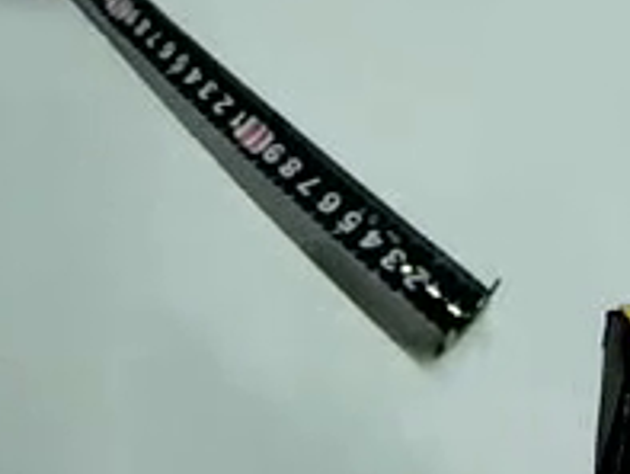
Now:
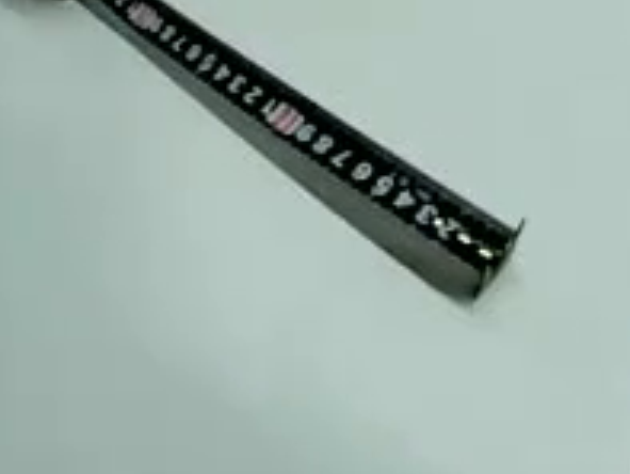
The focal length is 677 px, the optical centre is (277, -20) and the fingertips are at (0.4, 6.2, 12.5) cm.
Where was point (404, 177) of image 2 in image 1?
[374, 214]
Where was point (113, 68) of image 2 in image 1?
[85, 60]
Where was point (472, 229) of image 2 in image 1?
[442, 281]
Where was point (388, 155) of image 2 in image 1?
[359, 187]
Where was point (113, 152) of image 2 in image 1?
[72, 153]
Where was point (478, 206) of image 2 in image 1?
[450, 257]
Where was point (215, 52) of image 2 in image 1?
[188, 53]
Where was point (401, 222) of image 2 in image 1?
[364, 267]
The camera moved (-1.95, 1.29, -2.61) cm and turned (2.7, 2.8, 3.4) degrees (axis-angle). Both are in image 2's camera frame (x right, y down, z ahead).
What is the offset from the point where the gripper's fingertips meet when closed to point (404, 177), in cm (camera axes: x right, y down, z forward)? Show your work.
Match in image 1: (374, 214)
Lens distortion: small
Corrected for the turn = (374, 214) rotated by (-2.7, -2.8, -3.4) degrees = (357, 243)
Shift in y = 243 − 177 = 66 px
Pixels from centre = 243 − (-20) = 263 px
Depth = (focal length × move down − pixels from centre × move ahead) / shift = (677 × 1.29 − 263 × (-2.61)) / 66 = (873.33 − (-686.43)) / 66 = 1559.76 / 66 = 23.6 cm
Right of the camera ≈ 4.6 cm
Down from the camera ≈ 7.2 cm
From the fingertips = (right, down, depth) − fingertips = (4.6, 7.2, 23.6) − (0.4, 6.2, 12.5) = (4.2, 1.0, 11.1) cm
Would closing now pinch that exact spot? no
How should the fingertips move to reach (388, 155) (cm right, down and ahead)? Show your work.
Match in image 1: (359, 187)
Lens distortion: small
Corrected for the turn = (359, 187) rotated by (-2.7, -2.8, -3.4) degrees = (340, 217)
Shift in y = 217 − 155 = 62 px
Pixels from centre = 217 − (-20) = 237 px
Depth = (focal length × move down − pixels from centre × move ahead) / shift = (677 × 1.29 − 237 × (-2.61)) / 62 = (873.33 − (-618.57)) / 62 = 1491.9 / 62 = 24.1 cm
Right of the camera ≈ 4.1 cm
Down from the camera ≈ 6.4 cm
From the fingertips = (right, down, depth) − fingertips = (4.1, 6.4, 24.1) − (0.4, 6.2, 12.5) = (3.7, 0.2, 11.6) cm
Would closing now pinch that exact spot? no
